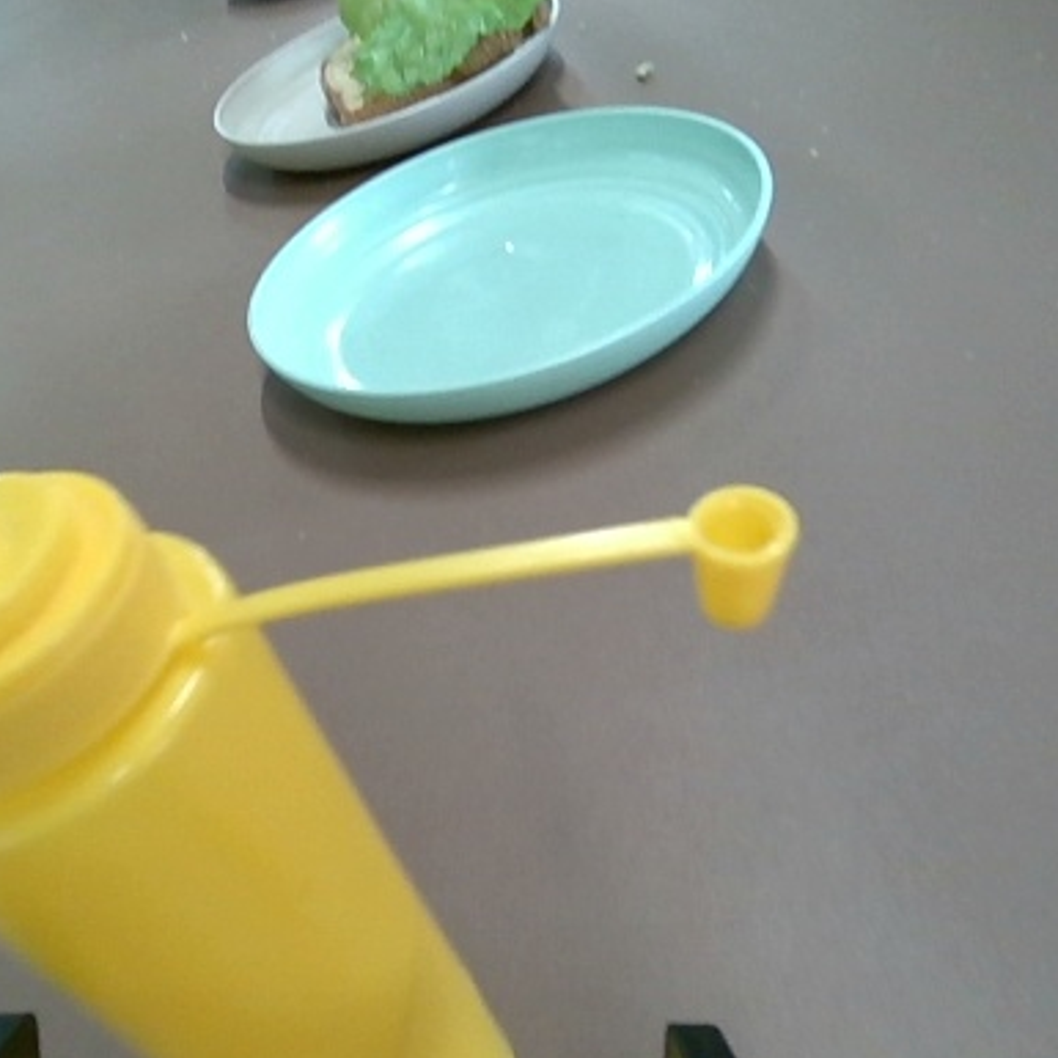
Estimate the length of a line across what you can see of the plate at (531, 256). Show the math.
Real size ≈ 19.1 cm
Edges: (258, 352), (769, 182)
Apparent size = √((769 − 258)² + (352 − 182)²) = 539 px
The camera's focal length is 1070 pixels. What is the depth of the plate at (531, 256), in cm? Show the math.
Distance from the camera = focal length × real size ÷ apparent size = 1070 × 19.1 ÷ 539 = 37.9 cm
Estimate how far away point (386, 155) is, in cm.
53.5
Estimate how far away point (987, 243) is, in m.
0.349
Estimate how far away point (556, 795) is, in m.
0.253
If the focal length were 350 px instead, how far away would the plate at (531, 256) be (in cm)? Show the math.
Distance from the camera = focal length × real size ÷ apparent size = 350 × 19.1 ÷ 539 = 12.4 cm
